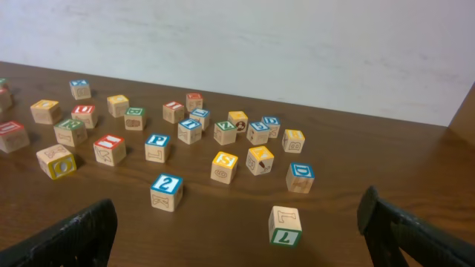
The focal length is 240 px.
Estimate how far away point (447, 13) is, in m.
0.505
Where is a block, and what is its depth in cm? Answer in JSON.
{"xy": [167, 186], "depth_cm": 28.3}
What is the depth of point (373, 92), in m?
0.598
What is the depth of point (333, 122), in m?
0.563
